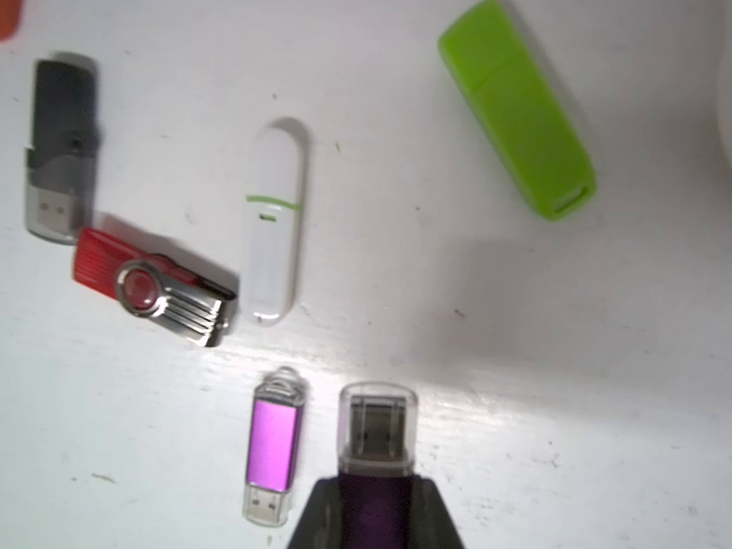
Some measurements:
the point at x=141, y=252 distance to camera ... 13 centimeters.
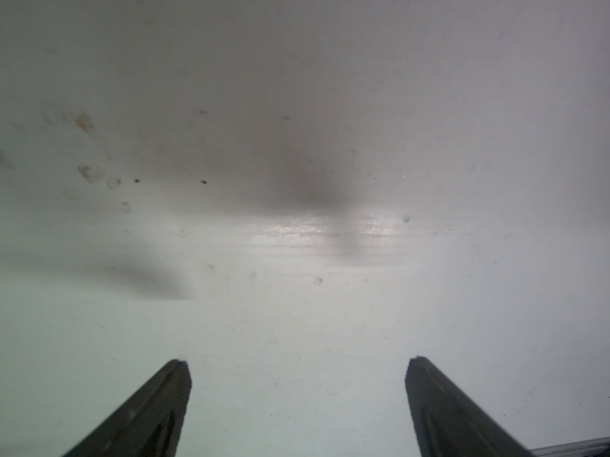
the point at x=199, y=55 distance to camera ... 7 centimeters.
